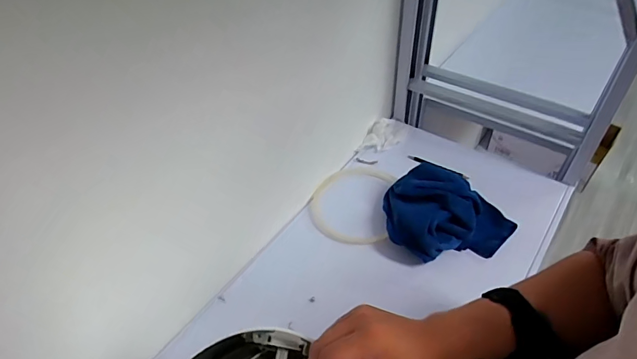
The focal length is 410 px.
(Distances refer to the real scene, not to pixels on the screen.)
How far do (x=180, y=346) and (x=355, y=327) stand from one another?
1.298 feet

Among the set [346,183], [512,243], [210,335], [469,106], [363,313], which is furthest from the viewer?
[469,106]

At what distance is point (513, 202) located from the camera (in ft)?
2.890

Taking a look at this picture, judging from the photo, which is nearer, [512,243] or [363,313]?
[363,313]

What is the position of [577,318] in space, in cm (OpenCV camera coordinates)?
(24.7, 13.2, 39.4)

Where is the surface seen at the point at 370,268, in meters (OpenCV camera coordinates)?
(0.092, 0.158, 0.731)

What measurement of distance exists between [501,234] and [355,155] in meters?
0.347

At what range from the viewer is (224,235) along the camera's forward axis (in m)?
1.206

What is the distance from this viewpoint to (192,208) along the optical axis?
1.168 metres

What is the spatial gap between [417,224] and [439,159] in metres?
0.249

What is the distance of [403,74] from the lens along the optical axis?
1.008m

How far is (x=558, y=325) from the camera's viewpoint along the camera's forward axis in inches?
15.66

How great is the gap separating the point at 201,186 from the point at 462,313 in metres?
0.876

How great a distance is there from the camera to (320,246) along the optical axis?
0.757m

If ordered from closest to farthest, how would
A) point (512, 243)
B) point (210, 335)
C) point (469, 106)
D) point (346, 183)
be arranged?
point (210, 335) < point (512, 243) < point (346, 183) < point (469, 106)

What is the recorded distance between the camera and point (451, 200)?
2.336 ft

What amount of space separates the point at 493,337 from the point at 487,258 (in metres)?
0.353

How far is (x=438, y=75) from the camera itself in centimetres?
97.4

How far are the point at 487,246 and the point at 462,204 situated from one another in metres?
0.092

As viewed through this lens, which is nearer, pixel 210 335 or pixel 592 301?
pixel 592 301

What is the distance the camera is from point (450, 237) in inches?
27.81

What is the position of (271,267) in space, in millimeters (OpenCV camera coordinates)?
(-84, 158, 739)
